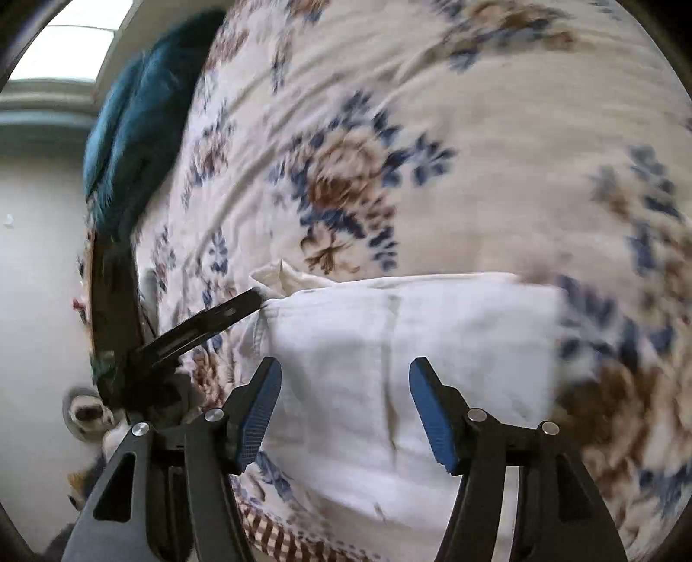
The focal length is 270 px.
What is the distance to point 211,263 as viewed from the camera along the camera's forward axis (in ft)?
1.428

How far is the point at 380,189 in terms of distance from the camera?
262 millimetres

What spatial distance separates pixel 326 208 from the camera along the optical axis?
29.8 cm

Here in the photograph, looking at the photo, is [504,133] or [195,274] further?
[195,274]

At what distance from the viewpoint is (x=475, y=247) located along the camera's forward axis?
0.213 meters

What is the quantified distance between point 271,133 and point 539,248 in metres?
0.396

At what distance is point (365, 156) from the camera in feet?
0.881

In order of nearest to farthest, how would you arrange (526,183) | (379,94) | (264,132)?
1. (526,183)
2. (379,94)
3. (264,132)

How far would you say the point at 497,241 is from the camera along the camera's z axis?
0.665 ft

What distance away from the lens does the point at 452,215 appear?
0.733ft

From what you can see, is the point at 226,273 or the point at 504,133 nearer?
the point at 504,133

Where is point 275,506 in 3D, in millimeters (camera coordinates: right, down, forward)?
(-140, 394, 367)

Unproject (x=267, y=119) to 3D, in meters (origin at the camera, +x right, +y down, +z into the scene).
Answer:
(-0.137, -0.294, 0.355)

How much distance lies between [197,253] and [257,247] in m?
0.204

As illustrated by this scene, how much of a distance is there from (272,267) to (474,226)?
246 millimetres

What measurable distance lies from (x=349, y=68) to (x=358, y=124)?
0.359ft

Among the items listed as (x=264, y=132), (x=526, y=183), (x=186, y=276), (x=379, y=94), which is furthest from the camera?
(x=186, y=276)

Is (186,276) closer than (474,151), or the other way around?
(474,151)

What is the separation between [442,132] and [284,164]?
8.61 inches

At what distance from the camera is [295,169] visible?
1.059ft

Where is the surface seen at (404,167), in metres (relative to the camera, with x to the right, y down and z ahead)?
(0.056, -0.132, 0.246)

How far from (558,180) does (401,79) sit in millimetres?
211

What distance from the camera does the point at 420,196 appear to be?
23.9 centimetres
